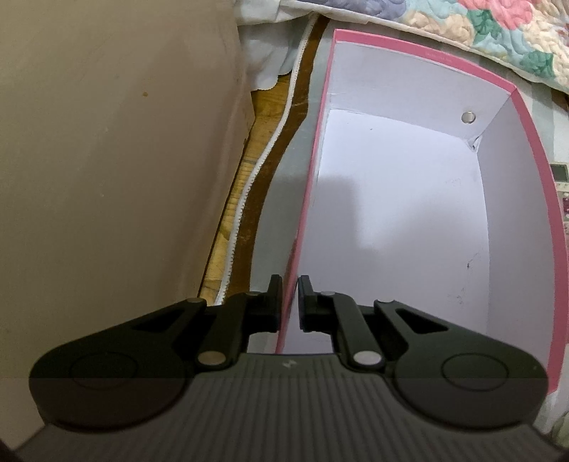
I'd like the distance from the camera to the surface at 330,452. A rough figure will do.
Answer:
0.03m.
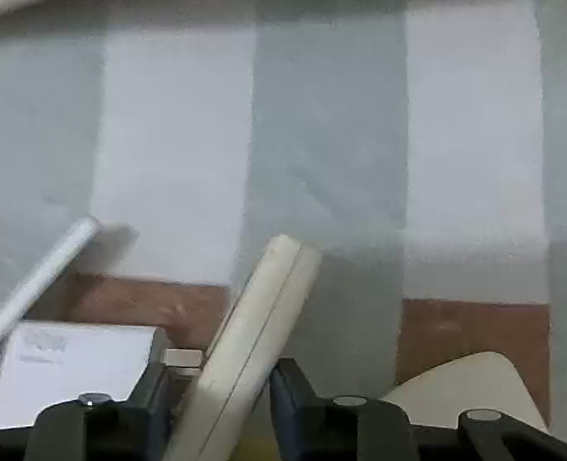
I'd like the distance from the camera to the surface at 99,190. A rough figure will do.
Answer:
0.25m.
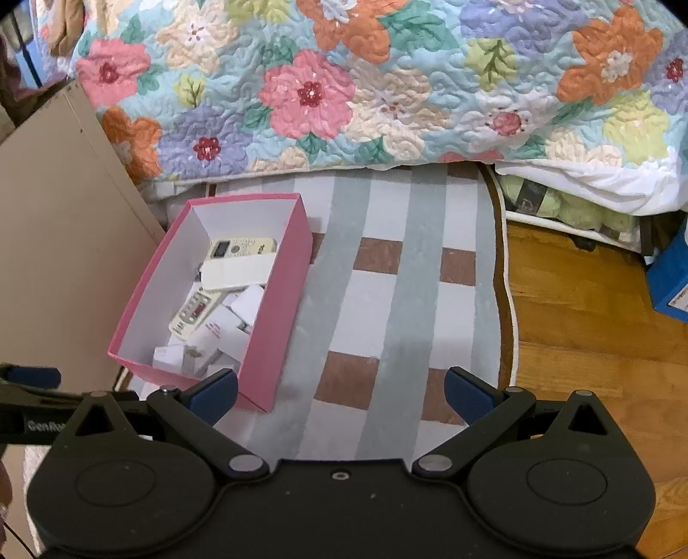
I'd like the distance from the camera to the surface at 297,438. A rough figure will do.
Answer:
0.36m.
